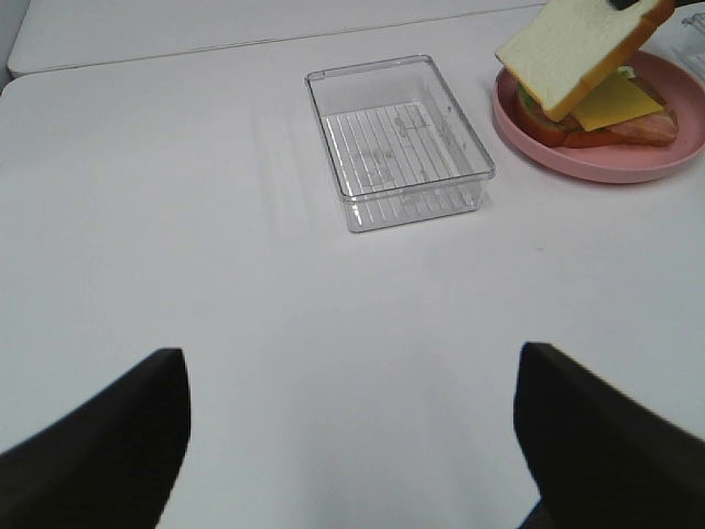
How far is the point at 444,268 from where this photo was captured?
0.448 meters

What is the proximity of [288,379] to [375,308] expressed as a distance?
0.087 meters

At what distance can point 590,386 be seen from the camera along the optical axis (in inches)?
3.80

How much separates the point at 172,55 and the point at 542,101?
44.1cm

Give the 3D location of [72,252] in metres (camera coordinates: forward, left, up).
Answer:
(0.468, 0.237, -0.011)

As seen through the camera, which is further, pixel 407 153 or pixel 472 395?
pixel 407 153

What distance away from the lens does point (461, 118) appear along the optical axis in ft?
1.636

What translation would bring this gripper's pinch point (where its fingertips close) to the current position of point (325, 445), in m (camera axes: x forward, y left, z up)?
(0.233, 0.016, -0.101)

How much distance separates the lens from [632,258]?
44.9 centimetres

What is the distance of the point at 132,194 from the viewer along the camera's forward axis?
1.682ft

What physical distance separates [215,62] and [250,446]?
47.3 cm

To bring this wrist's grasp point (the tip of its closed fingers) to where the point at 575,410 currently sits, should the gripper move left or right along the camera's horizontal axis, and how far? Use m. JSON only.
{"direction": "right", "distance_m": 0.039}

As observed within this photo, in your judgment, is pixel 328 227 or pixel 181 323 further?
pixel 328 227

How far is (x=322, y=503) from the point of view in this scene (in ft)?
1.086

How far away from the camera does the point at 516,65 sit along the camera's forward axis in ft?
1.756

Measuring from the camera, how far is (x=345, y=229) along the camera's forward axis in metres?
0.478

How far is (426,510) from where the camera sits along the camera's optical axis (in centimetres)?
32.7

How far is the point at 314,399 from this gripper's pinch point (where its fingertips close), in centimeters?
26.7

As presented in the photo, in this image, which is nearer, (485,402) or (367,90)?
(485,402)

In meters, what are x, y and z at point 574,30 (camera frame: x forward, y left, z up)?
(0.488, -0.199, 0.187)

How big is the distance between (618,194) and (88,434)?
508 mm

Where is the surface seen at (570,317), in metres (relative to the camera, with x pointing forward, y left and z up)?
(0.413, -0.166, -0.059)

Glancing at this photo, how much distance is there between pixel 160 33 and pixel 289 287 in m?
0.449

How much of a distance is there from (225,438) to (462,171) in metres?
0.316

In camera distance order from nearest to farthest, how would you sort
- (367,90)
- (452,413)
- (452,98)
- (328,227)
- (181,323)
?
(452,413) → (181,323) → (328,227) → (452,98) → (367,90)

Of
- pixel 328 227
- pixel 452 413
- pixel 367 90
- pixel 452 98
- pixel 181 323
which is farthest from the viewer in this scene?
pixel 367 90

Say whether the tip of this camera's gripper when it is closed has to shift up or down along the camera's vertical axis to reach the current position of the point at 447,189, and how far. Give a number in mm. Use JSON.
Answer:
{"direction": "up", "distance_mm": 76}
